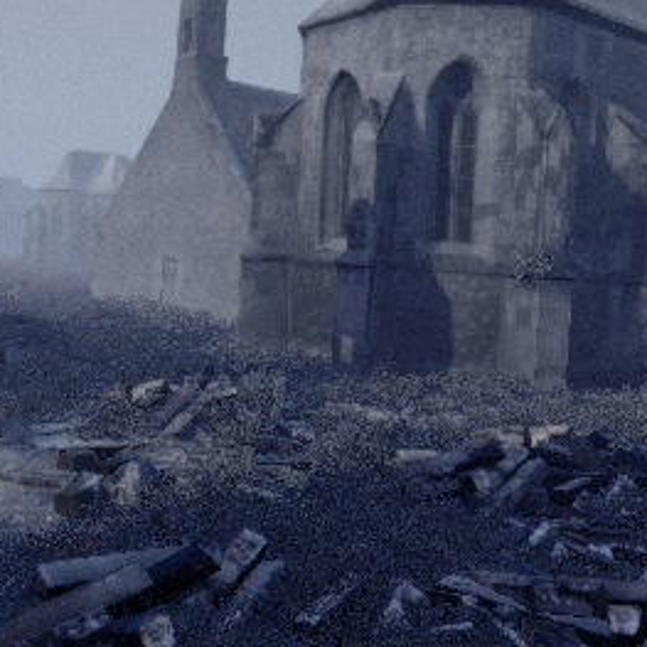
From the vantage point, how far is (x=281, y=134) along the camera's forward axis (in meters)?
17.1

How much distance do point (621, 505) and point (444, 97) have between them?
9.99 metres

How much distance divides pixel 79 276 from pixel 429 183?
42.8 meters

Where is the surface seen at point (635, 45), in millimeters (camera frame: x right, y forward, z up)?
(6793, 17231, 6157)

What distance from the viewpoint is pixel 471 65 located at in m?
15.2

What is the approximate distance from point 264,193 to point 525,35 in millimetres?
6258

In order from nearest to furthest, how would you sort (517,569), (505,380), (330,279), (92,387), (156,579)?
(156,579) → (517,569) → (92,387) → (505,380) → (330,279)

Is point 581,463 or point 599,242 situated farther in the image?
point 599,242

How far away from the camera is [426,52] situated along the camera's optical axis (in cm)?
1511

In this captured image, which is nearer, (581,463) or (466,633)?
(466,633)

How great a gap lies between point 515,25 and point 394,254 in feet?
16.4

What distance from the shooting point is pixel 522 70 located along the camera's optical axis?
49.8 feet

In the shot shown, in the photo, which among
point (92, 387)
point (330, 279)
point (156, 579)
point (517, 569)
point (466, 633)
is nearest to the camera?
point (156, 579)

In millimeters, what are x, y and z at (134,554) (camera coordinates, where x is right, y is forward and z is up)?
(-1232, 5181, -1455)

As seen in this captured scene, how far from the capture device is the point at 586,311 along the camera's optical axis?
54.7 ft

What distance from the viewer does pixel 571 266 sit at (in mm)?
16512

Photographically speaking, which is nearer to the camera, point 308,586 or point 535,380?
point 308,586

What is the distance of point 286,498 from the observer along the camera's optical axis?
274 inches

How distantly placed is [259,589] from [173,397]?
5.60 metres

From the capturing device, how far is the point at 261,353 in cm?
1620

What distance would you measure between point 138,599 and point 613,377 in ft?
46.3

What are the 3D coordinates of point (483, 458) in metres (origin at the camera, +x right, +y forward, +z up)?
(1.55, 8.15, -1.28)

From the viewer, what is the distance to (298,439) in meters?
9.94
